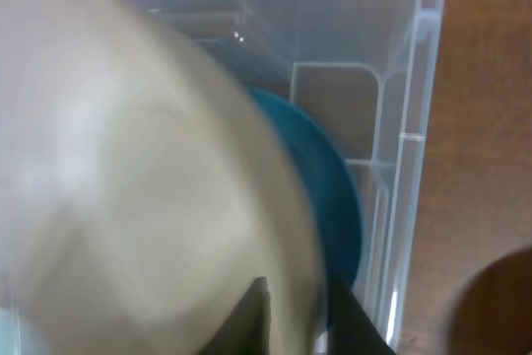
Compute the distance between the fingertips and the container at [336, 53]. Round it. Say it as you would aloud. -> Twenty centimetres
